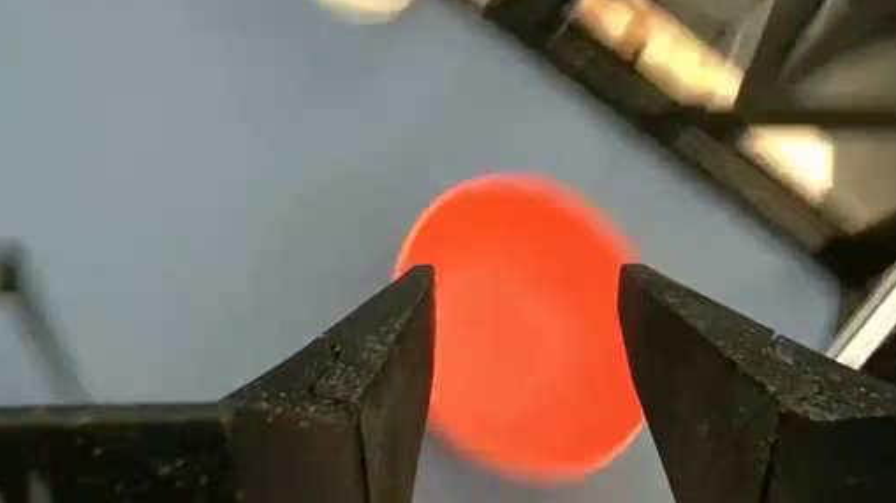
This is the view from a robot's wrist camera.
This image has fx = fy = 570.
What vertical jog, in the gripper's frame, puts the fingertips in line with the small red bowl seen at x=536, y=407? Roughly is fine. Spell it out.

Sixteen centimetres down.

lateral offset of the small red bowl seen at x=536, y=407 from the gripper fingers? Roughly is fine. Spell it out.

Two centimetres right.

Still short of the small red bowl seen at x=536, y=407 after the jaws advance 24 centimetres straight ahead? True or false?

False.

